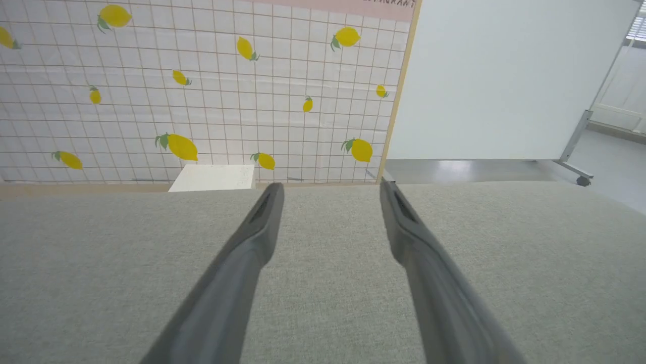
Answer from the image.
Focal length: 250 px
Distance of the lemon-patterned wall near <201, 86> from the lens?
Answer: approx. 695 millimetres
Distance of the white panel near <505, 75> from the lens?
Answer: approx. 1034 millimetres
Distance of pixel <432, 148> from the lens?
Answer: approx. 1157 millimetres
Distance of pixel <80, 238> from the lens?
Answer: approx. 233 millimetres
Distance of pixel <63, 177> from the lens?
Answer: approx. 751 millimetres
Distance of pixel <286, 350> from the lens?
Answer: approx. 162 millimetres
